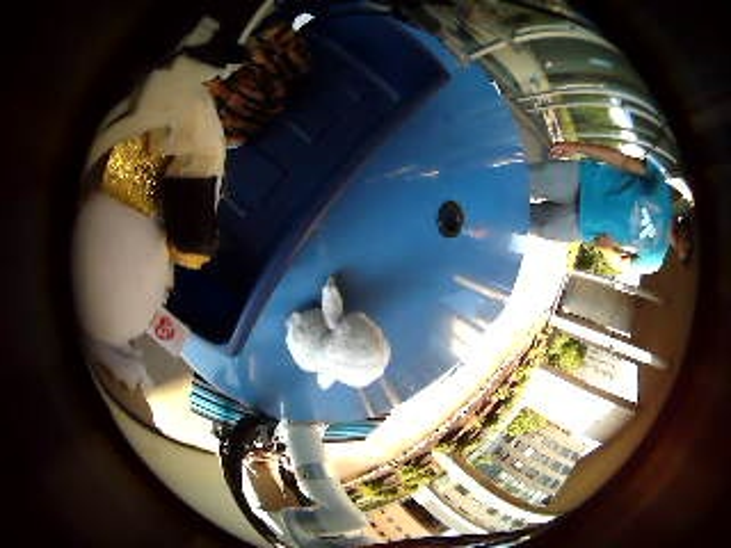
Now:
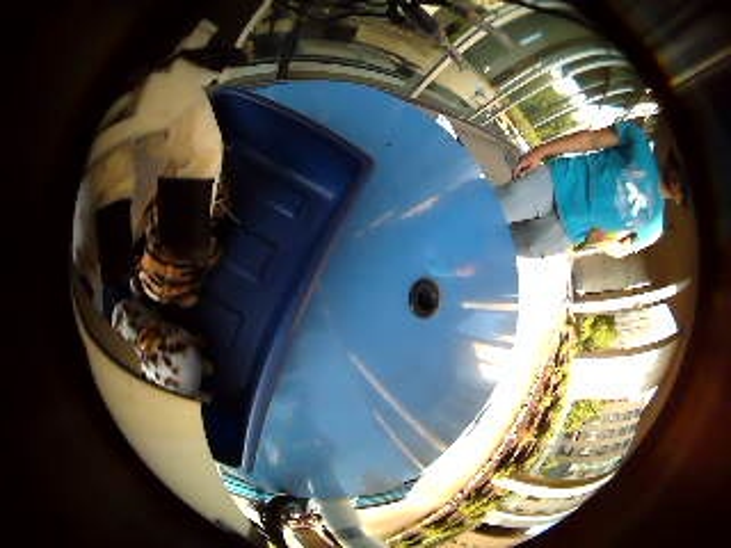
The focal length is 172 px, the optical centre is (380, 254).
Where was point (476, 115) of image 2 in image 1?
[524, 99]
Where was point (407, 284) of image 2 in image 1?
[438, 201]
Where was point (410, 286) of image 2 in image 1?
[440, 204]
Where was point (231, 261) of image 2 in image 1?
[291, 119]
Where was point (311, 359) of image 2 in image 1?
[340, 236]
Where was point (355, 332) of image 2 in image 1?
[386, 223]
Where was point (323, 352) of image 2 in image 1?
[353, 233]
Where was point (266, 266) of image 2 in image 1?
[324, 132]
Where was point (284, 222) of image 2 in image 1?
[350, 102]
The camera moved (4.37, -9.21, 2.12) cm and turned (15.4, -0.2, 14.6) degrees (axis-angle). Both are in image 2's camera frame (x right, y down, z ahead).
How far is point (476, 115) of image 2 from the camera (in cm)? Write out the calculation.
Match in image 1: (524, 99)
Lens distortion: too large to triangulate
Estimated depth ≈ 200.4 cm
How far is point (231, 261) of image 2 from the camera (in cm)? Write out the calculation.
Match in image 1: (291, 119)
Lens distortion: too large to triangulate
Estimated depth ≈ 17.0 cm
